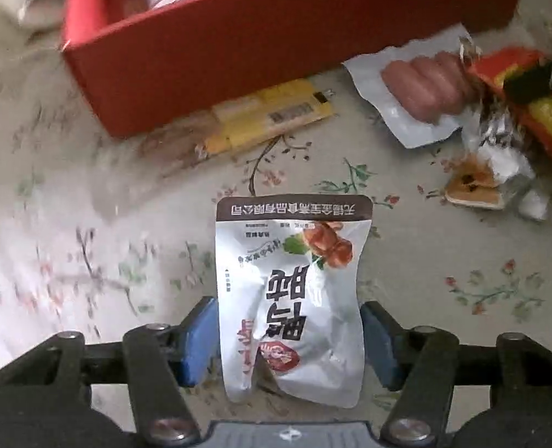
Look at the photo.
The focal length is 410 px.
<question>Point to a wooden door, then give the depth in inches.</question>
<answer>Wooden door not found</answer>
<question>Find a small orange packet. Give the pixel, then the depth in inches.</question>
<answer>(x=472, y=190), 7.0 in</answer>
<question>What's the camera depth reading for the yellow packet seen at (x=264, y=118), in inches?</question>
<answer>8.0 in</answer>
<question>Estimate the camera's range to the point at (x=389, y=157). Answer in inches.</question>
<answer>7.7 in</answer>
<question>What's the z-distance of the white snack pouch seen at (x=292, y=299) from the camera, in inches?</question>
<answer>5.8 in</answer>
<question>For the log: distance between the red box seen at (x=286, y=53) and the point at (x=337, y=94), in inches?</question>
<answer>1.4 in</answer>
